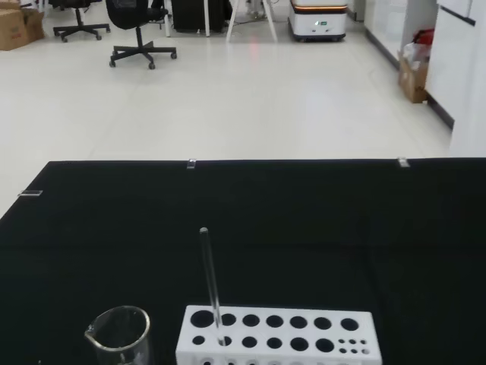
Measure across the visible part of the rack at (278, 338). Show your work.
Actual span ≈ 22.6 cm
Opposite edges: (180, 335), (376, 335)
Span in pixels = 376 - 180 = 196 px
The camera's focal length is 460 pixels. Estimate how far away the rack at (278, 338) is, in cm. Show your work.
Depth = focal length × actual span / span in pixels = 460 × 22.6 / 196 = 53.0 cm
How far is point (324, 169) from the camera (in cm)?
106.2
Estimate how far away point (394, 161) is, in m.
1.091
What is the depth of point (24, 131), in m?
2.786
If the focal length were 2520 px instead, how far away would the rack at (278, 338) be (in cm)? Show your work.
Depth = focal length × actual span / span in pixels = 2520 × 22.6 / 196 = 290.6 cm
